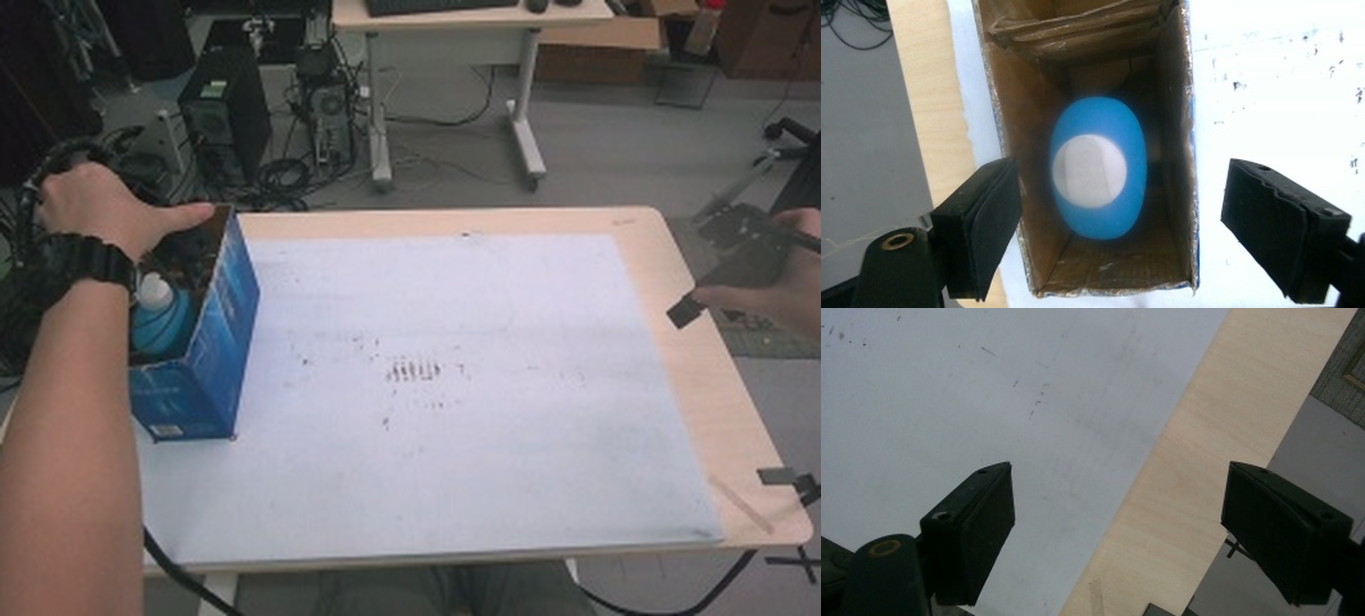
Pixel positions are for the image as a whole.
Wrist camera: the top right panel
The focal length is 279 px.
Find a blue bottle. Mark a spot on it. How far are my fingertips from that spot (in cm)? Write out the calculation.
Where the fingertips would meet: at (1118, 169), depth: about 11.2 cm
Blue bottle: at (1097, 168), depth: about 11.4 cm
Ahead = object depth - fingertip depth = 11.4 - 11.2 = 0.2 cm
Right of the fingertips: about -0.8 cm
Down from the fingertips: about 0.0 cm
Total distance = sqrt(ahead^2 + right^2 + down^2) = sqrt(0.2^2 + (-0.8)^2 + 0.0^2) = 0.8 cm
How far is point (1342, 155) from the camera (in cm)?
28.0
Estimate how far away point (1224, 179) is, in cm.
29.8
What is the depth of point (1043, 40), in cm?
18.0
